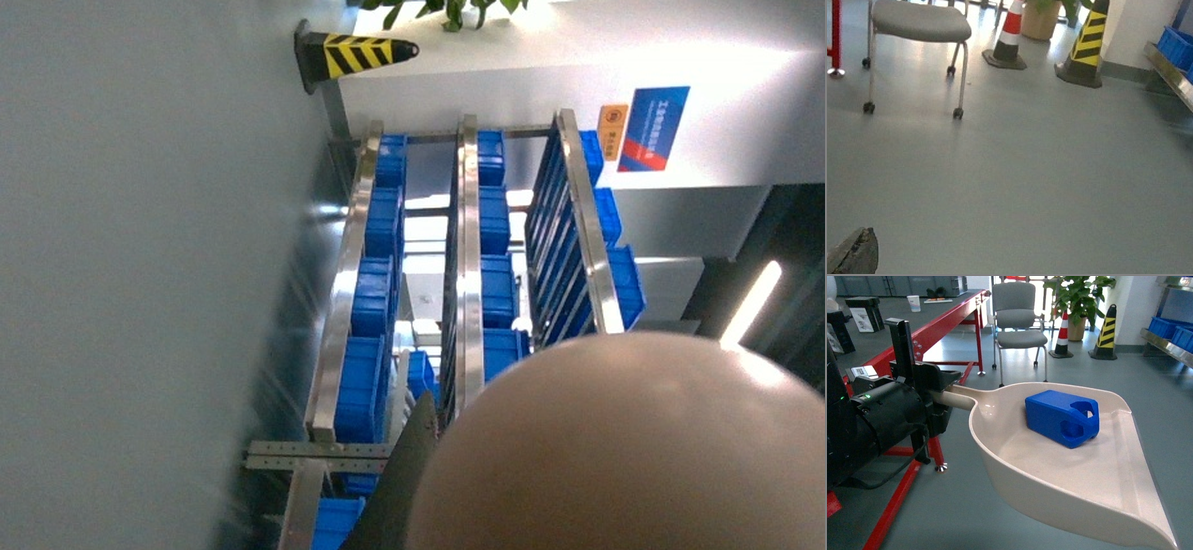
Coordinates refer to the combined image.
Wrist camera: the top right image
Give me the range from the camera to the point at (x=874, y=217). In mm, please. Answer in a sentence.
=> The point at (x=874, y=217) sits 1531mm from the camera.
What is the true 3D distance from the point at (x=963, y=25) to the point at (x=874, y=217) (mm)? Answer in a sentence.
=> A string stretched from the point at (x=963, y=25) to the point at (x=874, y=217) would measure 1054mm.
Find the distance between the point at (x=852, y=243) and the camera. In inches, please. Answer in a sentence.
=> From the viewpoint of this photo, the point at (x=852, y=243) is 3.5in away.
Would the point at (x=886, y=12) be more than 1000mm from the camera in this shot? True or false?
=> true
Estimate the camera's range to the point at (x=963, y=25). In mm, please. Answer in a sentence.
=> The point at (x=963, y=25) is at a depth of 2124mm.
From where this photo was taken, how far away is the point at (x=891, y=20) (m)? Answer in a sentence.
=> The depth of the point at (x=891, y=20) is 1.983m.
